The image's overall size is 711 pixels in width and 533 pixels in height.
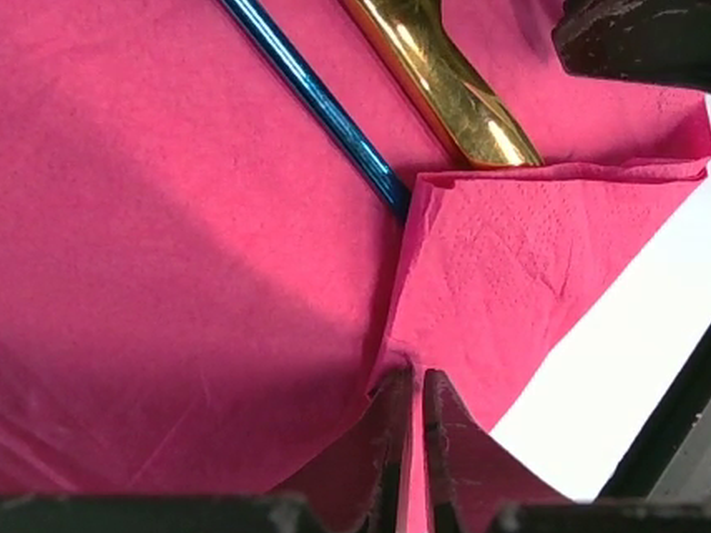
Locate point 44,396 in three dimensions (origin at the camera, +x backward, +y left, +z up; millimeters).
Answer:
(-104, 48, -20)

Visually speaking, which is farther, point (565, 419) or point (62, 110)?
point (565, 419)

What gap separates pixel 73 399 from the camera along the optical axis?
0.11 meters

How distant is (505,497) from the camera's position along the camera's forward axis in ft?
0.25

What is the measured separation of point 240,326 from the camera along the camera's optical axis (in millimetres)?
120

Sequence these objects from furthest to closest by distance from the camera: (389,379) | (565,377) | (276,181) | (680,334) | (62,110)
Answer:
1. (680,334)
2. (565,377)
3. (389,379)
4. (276,181)
5. (62,110)

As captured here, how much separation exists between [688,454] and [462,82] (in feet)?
0.78

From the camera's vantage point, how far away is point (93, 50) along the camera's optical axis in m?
0.09

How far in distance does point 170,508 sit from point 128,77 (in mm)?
77

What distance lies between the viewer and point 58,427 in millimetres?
107

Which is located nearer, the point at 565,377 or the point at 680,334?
the point at 565,377

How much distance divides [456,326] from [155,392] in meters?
0.07

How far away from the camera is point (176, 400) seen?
117mm

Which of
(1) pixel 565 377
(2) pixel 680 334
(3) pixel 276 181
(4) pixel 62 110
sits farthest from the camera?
(2) pixel 680 334

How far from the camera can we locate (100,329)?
0.10 m

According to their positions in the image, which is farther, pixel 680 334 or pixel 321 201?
pixel 680 334

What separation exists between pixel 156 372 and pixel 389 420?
0.04 m

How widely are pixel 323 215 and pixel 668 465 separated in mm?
232

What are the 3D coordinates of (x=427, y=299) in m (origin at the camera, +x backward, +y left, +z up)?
(-0.140, -0.016, -0.007)

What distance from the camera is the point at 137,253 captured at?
4.14 inches

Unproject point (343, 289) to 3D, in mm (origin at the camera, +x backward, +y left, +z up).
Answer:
(-132, 2, -5)

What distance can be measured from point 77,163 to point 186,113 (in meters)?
0.02

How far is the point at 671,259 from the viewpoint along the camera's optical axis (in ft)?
0.71
